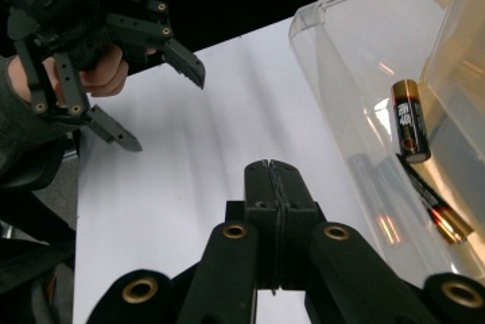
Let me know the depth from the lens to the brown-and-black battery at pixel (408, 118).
Somewhere near 16.5 centimetres.

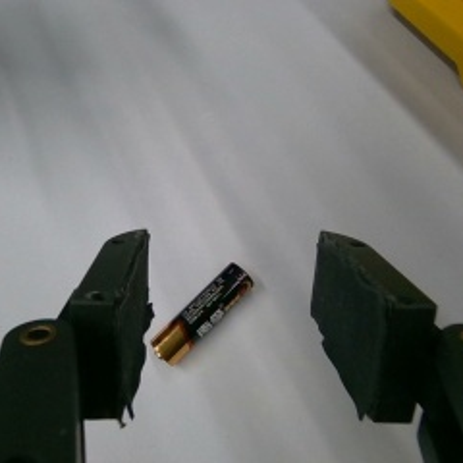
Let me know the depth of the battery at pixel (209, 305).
Somewhere near 17.1 centimetres.

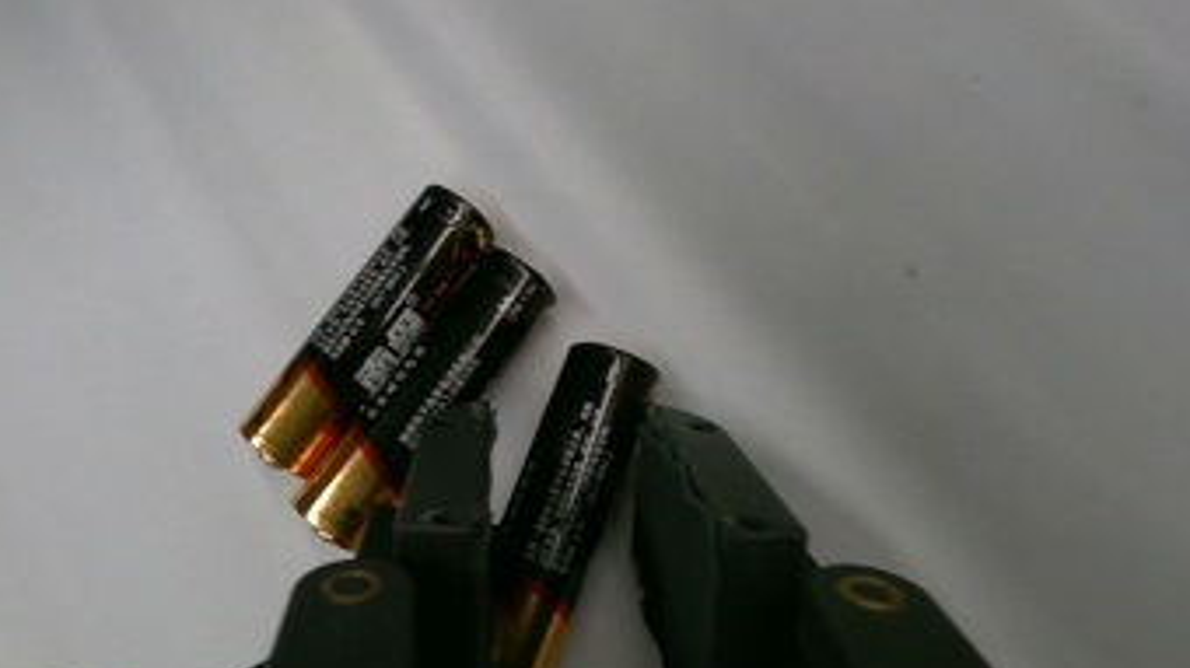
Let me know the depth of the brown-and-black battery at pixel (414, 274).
Somewhere near 11.2 centimetres.

